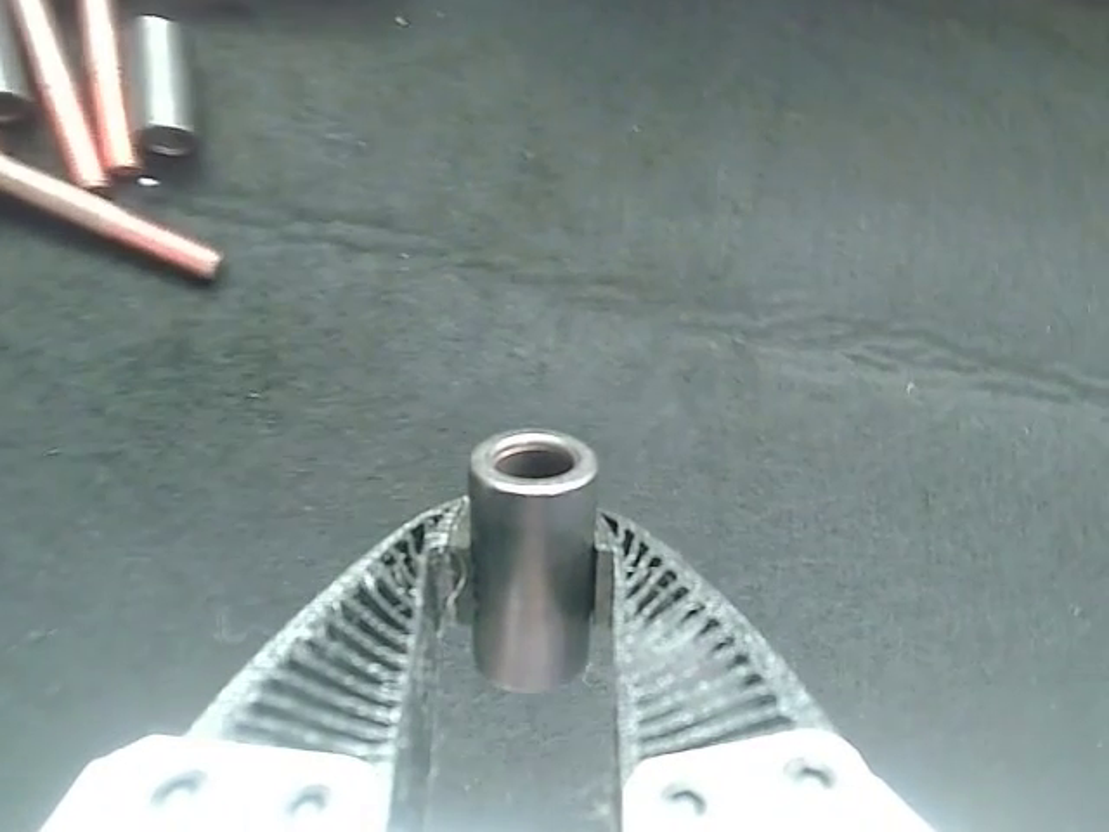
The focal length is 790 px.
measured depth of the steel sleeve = 11.8 cm
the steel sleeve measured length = 4.1 cm
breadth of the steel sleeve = 1.9 cm
